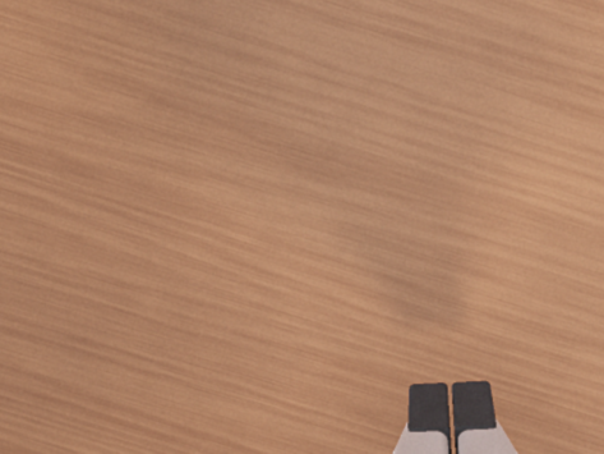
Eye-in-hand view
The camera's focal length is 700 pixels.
side-to-side offset of the spot at (602,173) from fingertips
I need it in metres. Answer in a sentence.
The lateral move that lines the hand up with the spot at (602,173) is 0.033 m right.
What's the range from the camera to the spot at (602,173), in metres? Answer in a sentence.
The z-distance from the camera to the spot at (602,173) is 0.152 m.
